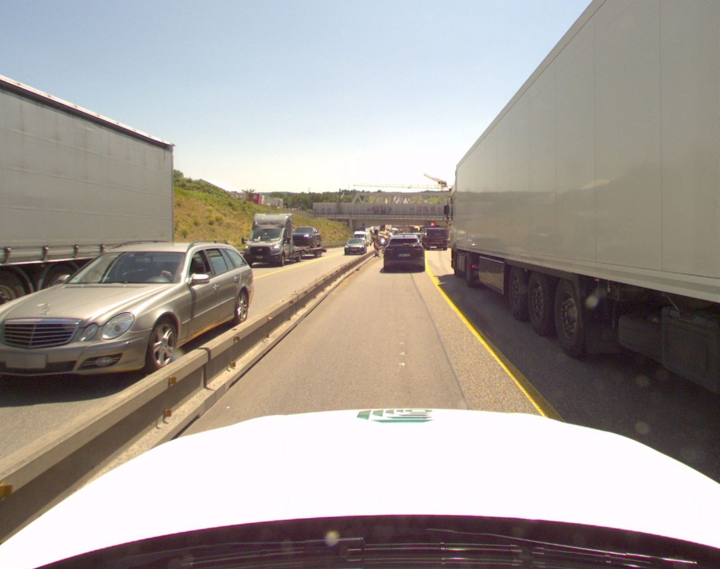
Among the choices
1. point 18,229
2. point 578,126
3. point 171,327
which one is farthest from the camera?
point 18,229

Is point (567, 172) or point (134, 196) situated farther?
point (134, 196)

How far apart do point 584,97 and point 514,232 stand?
335cm

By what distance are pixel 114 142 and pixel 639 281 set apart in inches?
410

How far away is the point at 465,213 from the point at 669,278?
10.4 meters

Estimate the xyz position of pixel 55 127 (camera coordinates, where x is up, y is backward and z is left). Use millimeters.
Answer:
(2787, -8401, 5414)

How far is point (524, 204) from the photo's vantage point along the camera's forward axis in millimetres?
7096

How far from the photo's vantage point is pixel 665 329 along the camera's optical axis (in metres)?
3.97

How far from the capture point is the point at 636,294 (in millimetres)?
4230

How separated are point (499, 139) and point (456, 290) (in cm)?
517

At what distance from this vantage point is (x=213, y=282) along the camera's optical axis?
23.4 ft

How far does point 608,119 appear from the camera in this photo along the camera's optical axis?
4111 mm

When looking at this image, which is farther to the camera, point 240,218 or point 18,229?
point 240,218

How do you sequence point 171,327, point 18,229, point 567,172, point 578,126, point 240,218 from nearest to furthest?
point 578,126
point 567,172
point 171,327
point 18,229
point 240,218

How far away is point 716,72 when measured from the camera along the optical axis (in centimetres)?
269

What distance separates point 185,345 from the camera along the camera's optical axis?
243 inches

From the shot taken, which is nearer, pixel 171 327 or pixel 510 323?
pixel 171 327

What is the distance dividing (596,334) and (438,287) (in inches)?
353

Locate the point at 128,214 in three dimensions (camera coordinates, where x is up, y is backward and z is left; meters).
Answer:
(1.60, -10.79, 5.21)

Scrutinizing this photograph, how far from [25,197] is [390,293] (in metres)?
8.04

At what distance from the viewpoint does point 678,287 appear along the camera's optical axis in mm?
3212

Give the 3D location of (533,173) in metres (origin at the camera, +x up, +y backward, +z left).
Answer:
(1.63, -6.63, -2.61)

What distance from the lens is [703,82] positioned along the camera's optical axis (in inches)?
110
